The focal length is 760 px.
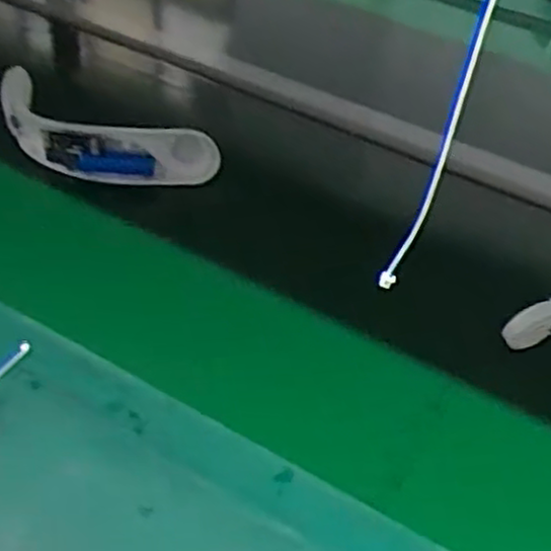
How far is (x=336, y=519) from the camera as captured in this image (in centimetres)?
43.6

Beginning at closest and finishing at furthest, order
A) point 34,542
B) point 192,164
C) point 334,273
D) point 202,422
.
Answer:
point 34,542, point 202,422, point 192,164, point 334,273

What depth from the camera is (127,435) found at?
18.72 inches

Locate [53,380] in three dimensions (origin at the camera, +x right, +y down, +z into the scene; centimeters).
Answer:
(-14.7, 7.0, 50.6)

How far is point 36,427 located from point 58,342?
71 millimetres

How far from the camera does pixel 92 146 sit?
692 millimetres

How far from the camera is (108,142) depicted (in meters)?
0.70

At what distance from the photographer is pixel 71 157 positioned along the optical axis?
0.70 meters

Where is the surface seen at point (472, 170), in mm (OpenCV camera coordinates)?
(196, -105, 757)

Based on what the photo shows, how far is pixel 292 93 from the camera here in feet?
2.78

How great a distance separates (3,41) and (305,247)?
0.77 metres

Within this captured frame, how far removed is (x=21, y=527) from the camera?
1.396 feet

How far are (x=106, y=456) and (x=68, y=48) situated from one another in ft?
3.73

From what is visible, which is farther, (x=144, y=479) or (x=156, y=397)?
(x=156, y=397)

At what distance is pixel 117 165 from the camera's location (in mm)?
702

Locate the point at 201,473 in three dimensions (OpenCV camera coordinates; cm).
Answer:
(-4.5, 11.9, 45.5)

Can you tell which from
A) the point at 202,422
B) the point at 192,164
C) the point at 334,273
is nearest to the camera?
the point at 202,422

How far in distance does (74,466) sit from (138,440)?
1.60 inches

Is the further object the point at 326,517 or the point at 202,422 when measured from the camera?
the point at 202,422

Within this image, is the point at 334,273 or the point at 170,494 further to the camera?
the point at 334,273

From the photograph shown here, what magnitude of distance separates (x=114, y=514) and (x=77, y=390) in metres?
0.10

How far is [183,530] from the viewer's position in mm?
428
